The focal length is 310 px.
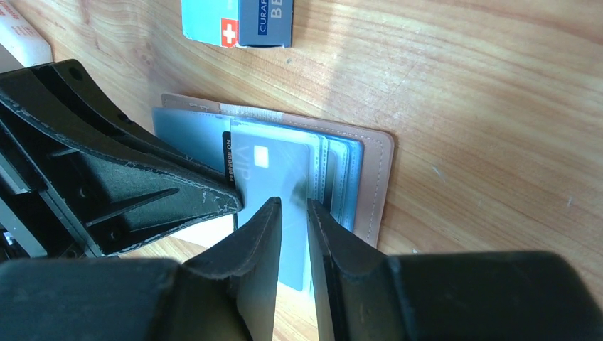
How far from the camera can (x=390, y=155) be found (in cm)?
13.1

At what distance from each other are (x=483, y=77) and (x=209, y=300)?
0.355 ft

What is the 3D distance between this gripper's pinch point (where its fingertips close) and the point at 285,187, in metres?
0.015

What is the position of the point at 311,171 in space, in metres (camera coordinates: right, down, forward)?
(0.007, 0.001, 0.151)

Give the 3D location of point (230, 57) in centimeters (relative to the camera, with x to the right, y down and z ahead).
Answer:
(-3.7, -6.1, 16.8)

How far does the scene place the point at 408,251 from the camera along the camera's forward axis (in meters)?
0.140

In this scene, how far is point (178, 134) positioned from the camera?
194 mm

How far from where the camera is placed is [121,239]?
0.563ft

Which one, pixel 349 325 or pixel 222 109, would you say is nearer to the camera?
pixel 349 325

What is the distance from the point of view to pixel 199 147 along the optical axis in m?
0.189

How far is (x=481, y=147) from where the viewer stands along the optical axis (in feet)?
0.360

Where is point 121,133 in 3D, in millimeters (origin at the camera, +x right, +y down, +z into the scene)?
(-96, -19, 166)

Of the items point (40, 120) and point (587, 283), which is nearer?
point (587, 283)

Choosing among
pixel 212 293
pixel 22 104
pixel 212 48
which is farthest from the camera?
pixel 212 48

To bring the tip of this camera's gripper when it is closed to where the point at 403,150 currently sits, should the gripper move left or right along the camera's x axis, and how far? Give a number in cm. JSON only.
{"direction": "right", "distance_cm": 5.0}

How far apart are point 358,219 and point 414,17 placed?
0.091 metres

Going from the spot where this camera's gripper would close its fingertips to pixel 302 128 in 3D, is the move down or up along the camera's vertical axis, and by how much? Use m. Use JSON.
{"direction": "up", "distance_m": 0.038}

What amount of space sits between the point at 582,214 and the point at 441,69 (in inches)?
2.60

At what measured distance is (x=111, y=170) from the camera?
0.515 feet

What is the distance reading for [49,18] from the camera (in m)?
0.292

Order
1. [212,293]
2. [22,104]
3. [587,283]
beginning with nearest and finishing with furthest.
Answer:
[212,293] < [587,283] < [22,104]

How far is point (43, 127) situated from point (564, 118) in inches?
7.85

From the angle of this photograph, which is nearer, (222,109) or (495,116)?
(495,116)

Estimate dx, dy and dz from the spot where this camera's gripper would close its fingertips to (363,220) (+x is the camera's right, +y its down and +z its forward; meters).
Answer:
(0.038, 0.007, 0.000)

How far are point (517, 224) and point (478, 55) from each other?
62mm

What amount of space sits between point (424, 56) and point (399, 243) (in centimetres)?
8.2

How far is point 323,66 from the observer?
0.137 metres
